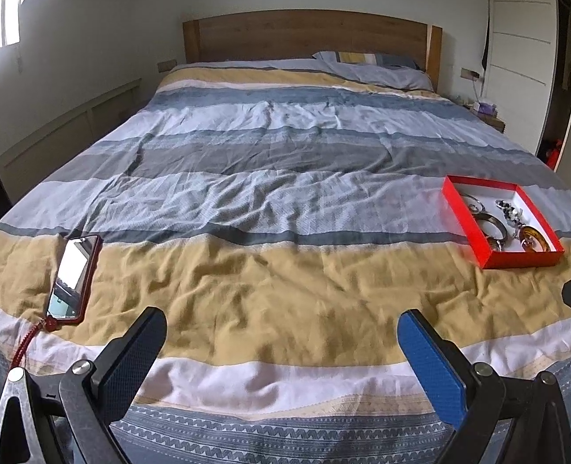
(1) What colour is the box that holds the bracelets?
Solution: Red
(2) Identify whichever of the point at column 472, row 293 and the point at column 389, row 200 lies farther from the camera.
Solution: The point at column 389, row 200, it's more distant.
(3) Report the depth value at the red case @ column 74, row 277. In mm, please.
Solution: Somewhere near 317 mm.
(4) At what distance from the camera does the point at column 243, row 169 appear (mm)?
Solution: Looks like 529 mm.
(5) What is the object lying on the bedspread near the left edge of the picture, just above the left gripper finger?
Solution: It is a smartphone with a cord attached.
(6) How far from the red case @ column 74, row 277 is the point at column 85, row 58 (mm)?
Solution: Approximately 1620 mm.
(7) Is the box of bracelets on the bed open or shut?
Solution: Open
